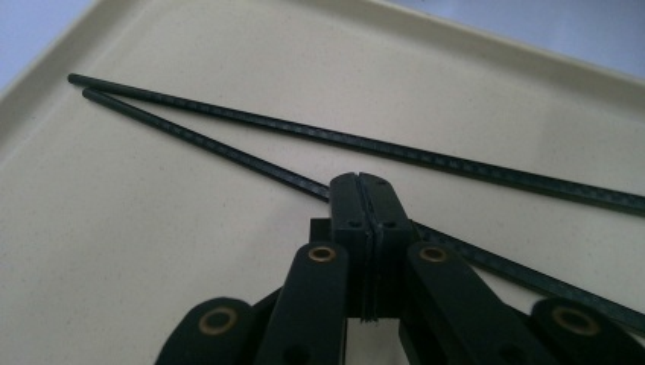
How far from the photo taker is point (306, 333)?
4.1 cm

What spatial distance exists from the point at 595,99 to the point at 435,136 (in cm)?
6.3

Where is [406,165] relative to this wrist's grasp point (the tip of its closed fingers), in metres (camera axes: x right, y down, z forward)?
(0.020, -0.013, 0.005)

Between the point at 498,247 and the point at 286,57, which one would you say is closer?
the point at 498,247

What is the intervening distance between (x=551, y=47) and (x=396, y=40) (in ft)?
0.22

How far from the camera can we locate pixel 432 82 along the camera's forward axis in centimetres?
13.1

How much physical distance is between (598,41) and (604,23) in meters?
0.01

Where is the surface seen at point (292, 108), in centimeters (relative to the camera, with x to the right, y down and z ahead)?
(-1.1, -2.8, 12.7)

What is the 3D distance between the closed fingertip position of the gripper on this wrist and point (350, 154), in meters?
0.02

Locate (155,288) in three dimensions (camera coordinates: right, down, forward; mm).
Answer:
(-52, 34, 104)

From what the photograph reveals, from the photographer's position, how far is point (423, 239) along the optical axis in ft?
0.33

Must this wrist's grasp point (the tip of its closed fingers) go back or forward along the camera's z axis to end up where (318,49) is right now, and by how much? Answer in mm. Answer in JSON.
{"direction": "forward", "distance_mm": 25}

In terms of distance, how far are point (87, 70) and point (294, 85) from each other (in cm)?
8.6

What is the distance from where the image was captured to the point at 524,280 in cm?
9.4

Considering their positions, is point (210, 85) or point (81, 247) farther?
point (210, 85)

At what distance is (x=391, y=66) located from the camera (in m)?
0.13

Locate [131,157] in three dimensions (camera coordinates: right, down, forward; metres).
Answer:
(-0.070, -0.009, 0.120)

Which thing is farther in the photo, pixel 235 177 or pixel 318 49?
pixel 318 49

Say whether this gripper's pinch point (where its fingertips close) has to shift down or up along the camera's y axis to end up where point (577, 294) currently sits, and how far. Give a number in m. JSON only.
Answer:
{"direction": "down", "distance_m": 0.026}

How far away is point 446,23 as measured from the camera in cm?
12.9

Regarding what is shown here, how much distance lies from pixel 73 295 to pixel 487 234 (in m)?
0.13

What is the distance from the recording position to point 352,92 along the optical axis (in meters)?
0.13

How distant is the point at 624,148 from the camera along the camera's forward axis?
0.12m

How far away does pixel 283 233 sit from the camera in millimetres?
109

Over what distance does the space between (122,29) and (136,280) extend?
0.354 ft
